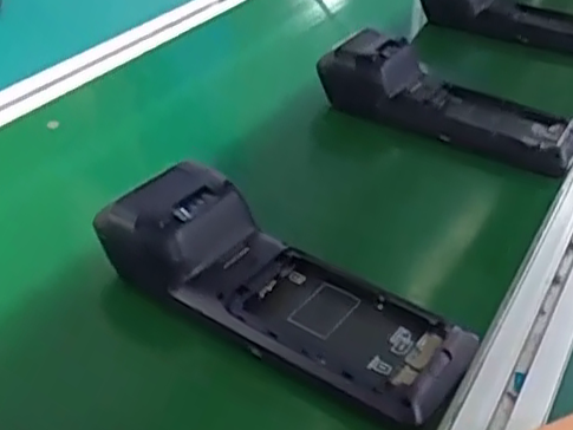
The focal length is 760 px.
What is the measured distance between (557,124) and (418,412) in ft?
1.039

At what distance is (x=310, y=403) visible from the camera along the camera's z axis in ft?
1.328

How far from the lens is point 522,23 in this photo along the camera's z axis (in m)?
0.782

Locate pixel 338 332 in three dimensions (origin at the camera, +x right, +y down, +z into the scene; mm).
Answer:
(29, 65, 420)

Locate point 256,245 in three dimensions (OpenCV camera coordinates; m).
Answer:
(-0.018, 0.018, 0.456)

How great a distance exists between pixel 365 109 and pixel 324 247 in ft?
1.372

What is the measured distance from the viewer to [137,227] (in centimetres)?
43.4

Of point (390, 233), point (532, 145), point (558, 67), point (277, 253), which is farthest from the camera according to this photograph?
point (390, 233)

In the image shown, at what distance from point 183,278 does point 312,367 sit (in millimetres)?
94

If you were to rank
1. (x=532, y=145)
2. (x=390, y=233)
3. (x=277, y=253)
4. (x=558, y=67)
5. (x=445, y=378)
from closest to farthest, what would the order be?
(x=445, y=378) < (x=277, y=253) < (x=532, y=145) < (x=558, y=67) < (x=390, y=233)

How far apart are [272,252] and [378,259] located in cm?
57.2

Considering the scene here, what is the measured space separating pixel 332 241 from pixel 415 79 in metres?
0.418

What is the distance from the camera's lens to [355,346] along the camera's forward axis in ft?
1.352

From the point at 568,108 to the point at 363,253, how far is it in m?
0.328

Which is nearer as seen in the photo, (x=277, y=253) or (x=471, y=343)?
(x=471, y=343)

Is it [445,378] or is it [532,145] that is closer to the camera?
[445,378]

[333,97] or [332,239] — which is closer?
[333,97]

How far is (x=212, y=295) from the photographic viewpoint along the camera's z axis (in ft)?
1.402

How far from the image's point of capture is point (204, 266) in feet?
1.444

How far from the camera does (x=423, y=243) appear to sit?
0.949 meters

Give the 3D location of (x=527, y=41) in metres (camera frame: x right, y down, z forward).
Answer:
(0.251, -0.180, 0.781)

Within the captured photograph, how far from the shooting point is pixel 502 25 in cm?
78.7

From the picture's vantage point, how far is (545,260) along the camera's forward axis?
50.3cm
